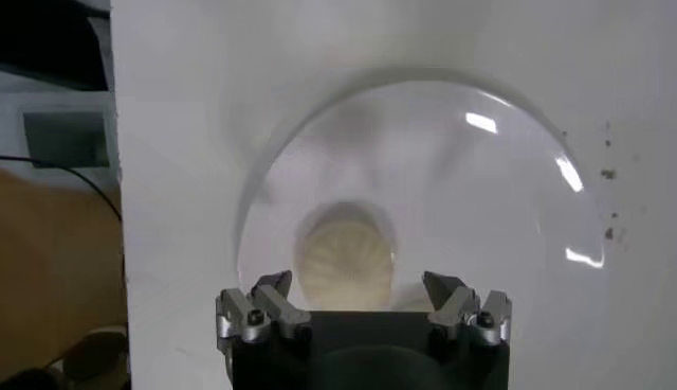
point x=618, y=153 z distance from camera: 326 millimetres
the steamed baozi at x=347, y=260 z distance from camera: 280 millimetres
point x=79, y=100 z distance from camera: 751 millimetres
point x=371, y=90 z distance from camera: 281 millimetres
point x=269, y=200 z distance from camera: 283 millimetres
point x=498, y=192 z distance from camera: 313 millimetres
